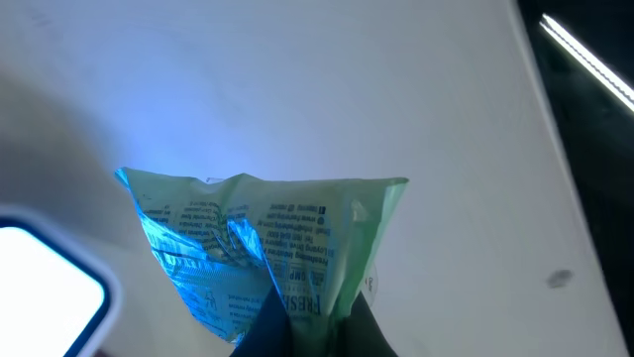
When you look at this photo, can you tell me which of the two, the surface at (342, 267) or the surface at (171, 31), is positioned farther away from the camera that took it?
surface at (171, 31)
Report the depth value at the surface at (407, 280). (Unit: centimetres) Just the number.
25.6
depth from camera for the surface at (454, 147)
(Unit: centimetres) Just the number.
21.1
